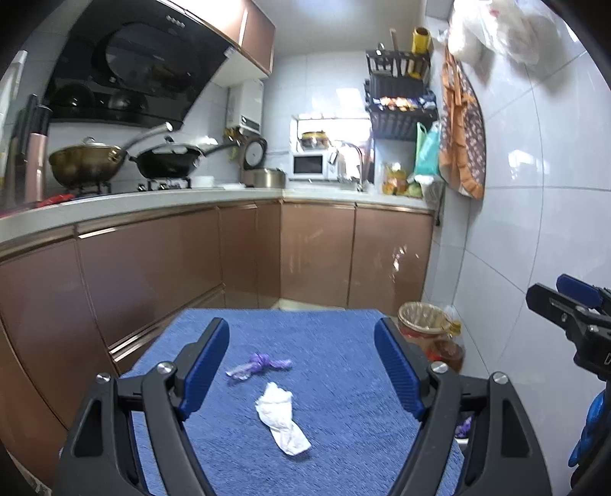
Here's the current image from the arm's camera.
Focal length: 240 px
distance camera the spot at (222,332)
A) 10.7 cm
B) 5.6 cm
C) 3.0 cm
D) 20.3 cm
A)
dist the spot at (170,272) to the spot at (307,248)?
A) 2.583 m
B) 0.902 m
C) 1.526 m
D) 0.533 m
B)
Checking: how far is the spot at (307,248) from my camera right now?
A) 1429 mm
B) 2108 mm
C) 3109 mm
A)
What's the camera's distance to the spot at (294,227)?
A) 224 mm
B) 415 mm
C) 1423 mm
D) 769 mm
C)
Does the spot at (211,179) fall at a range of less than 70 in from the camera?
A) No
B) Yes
B)
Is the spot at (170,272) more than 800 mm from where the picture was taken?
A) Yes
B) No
B)
